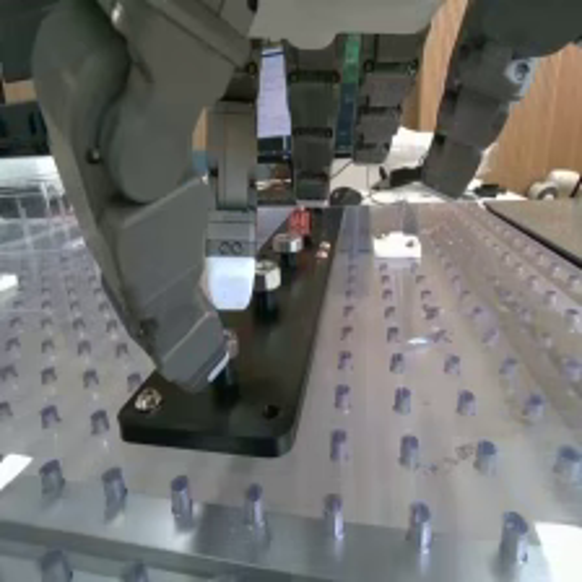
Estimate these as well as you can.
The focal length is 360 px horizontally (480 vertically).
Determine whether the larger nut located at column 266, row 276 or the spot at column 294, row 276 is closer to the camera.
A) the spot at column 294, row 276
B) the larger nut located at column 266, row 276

B

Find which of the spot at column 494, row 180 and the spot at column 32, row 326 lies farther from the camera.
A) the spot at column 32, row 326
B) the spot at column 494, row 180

B

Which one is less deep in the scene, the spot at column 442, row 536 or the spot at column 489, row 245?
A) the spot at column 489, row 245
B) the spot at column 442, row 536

B

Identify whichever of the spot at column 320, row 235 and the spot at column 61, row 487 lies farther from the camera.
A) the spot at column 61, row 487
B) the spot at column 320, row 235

B

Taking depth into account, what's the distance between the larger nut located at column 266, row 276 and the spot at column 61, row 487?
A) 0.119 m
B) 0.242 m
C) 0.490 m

A

